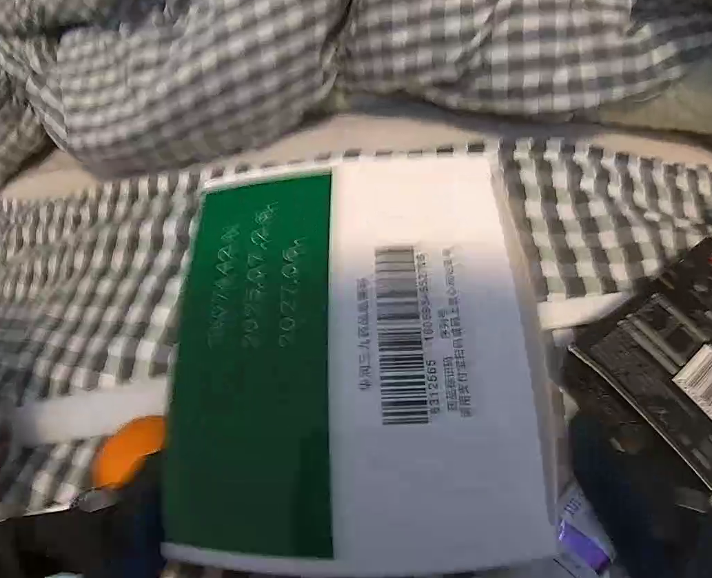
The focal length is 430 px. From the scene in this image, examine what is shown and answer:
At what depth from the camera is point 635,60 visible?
0.191 m

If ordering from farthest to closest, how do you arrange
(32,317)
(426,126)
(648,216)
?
1. (426,126)
2. (32,317)
3. (648,216)

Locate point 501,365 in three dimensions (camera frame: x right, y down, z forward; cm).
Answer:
(2.6, 1.4, 7.2)

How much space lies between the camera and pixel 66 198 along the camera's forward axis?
0.292m

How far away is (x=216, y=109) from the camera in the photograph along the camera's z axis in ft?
0.849

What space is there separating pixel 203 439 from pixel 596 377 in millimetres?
119

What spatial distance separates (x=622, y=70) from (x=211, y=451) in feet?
0.912

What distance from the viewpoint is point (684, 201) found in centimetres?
19.5

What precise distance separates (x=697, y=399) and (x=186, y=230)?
25.5 cm

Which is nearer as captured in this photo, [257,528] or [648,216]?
[257,528]

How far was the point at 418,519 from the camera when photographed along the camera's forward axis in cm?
6.2

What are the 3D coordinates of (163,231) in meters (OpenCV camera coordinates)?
(-0.115, -0.034, 0.233)

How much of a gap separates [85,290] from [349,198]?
20.5 cm

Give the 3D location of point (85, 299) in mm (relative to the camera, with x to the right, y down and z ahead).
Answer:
(-159, 6, 212)

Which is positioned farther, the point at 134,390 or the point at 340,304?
the point at 134,390

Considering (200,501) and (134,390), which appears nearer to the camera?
(200,501)

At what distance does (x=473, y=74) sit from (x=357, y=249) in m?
0.208

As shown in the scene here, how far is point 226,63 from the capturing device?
9.29 inches

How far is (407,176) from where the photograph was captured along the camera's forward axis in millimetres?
93

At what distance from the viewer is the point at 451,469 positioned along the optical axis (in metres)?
0.065

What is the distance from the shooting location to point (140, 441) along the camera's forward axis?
0.356 feet

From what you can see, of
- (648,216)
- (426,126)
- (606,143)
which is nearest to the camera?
(648,216)

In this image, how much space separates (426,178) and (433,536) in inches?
2.88
